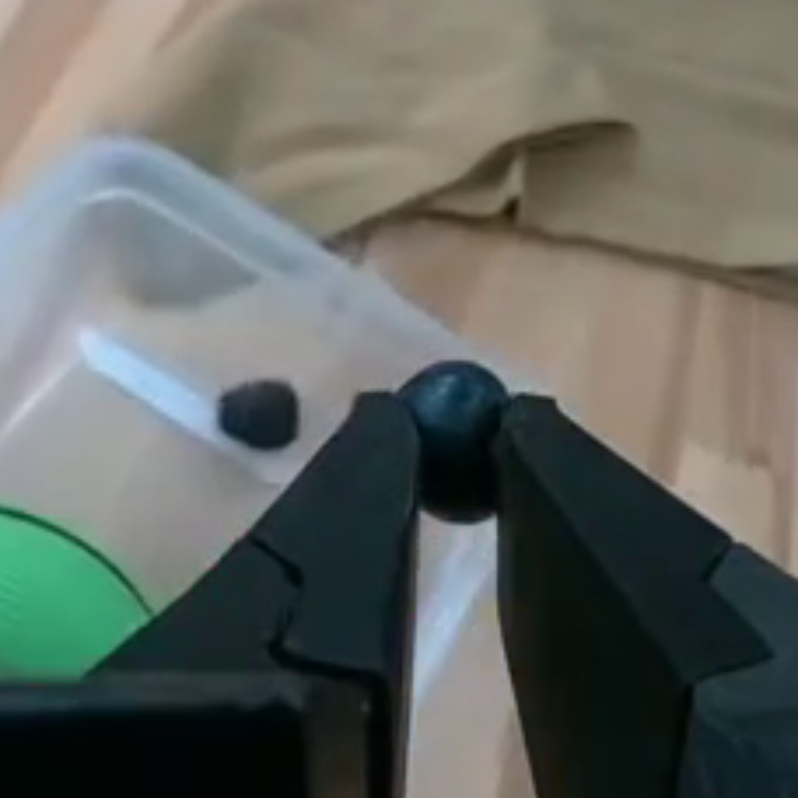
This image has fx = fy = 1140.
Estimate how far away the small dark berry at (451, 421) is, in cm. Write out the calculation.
Real size ~ 1.5 cm
Edge pixels: (451, 362), (451, 523)
Apparent size = 523 - 362 = 161 px
Distance from the camera = focal length * real size / apparent size = 1140 * 1.5 / 161 = 10.6 cm
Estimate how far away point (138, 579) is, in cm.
34.5
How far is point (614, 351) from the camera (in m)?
0.434
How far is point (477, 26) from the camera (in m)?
0.502
